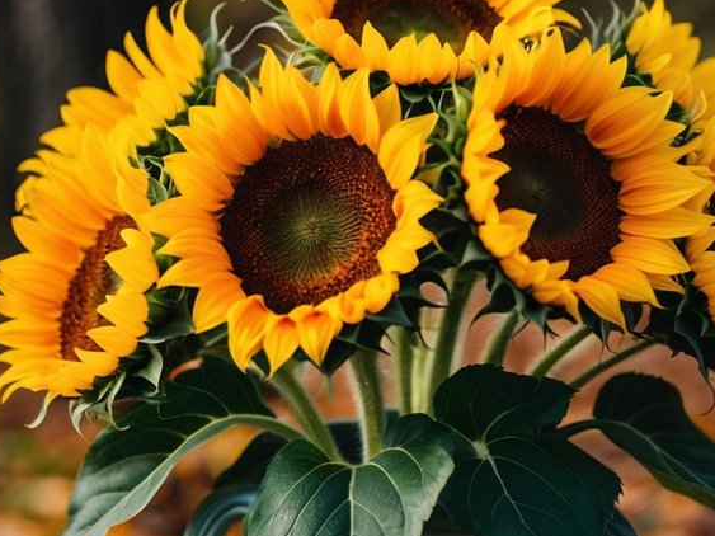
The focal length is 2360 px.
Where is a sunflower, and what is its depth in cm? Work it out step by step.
Location: (296, 208)
Opposite edges: (231, 353), (360, 73)
Size in the image = sqrt((360 - 231)^2 + (353 - 73)^2) = 308 px
True size: about 13.2 cm
Distance from the camera = focal length * true size / size in the image = 2360 * 13.2 / 308 = 101.1 cm
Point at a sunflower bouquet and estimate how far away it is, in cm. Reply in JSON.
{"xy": [408, 255], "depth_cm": 96.9}
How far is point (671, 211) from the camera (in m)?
1.01
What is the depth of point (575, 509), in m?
1.03
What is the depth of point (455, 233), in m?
1.01
